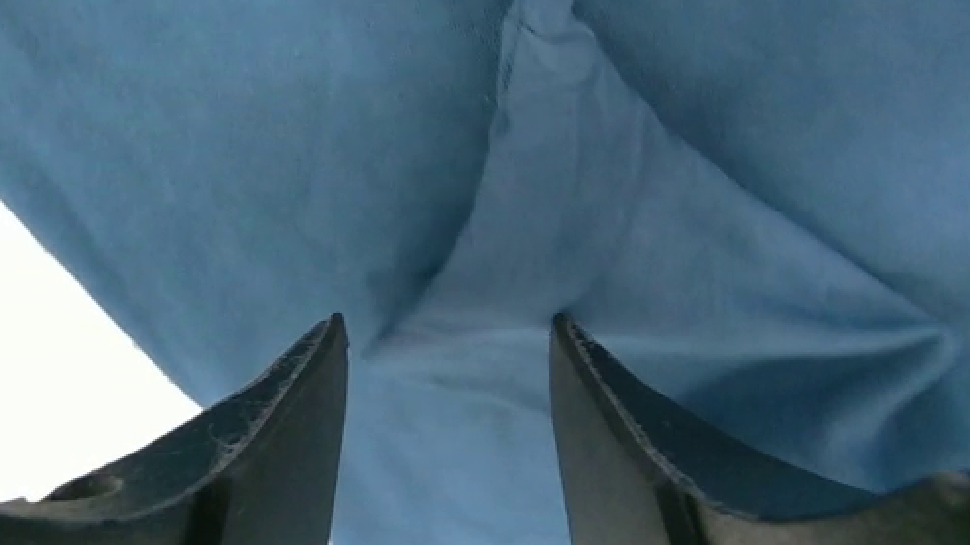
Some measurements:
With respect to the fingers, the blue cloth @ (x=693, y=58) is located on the right.
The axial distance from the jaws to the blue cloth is 0.03 m.
